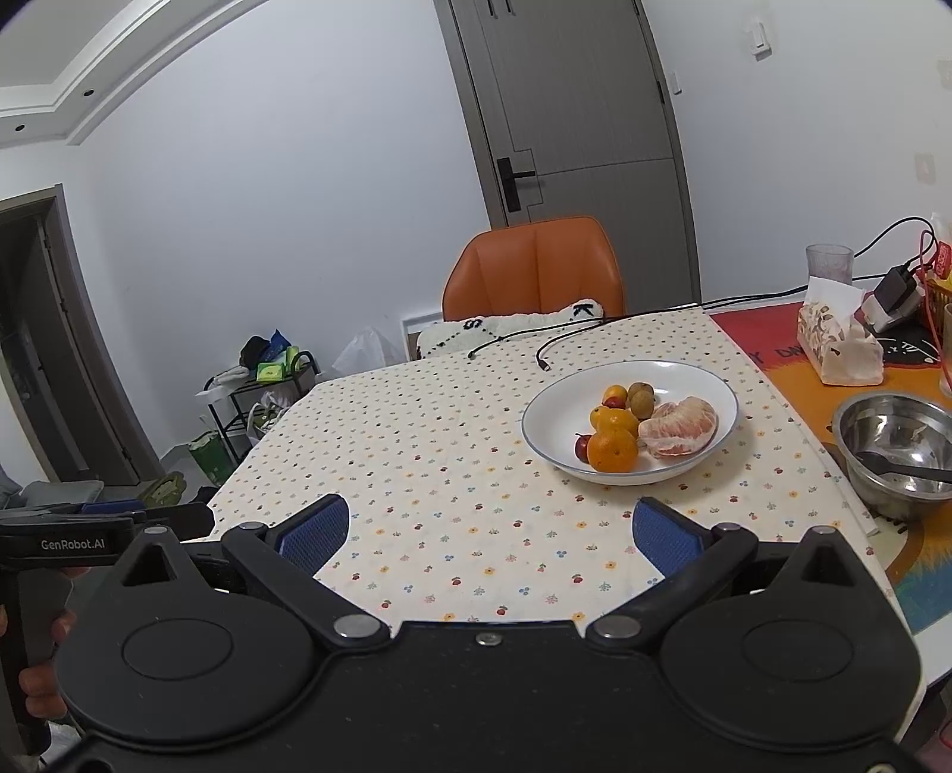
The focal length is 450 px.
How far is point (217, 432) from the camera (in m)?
2.11
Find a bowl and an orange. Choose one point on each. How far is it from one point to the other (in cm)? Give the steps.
Bowl: pixel (557, 414), depth ~ 46.0 cm
Orange: pixel (613, 449), depth ~ 35.3 cm
Gap across the image ~ 3.9 cm
Depth gap = 46.0 - 35.3 = 10.7 cm
Total distance = sqrt(gap across the image**2 + depth gap**2) = sqrt(3.9**2 + 10.7**2) = 11.4 cm
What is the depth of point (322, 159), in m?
1.71
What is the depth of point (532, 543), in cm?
33.0
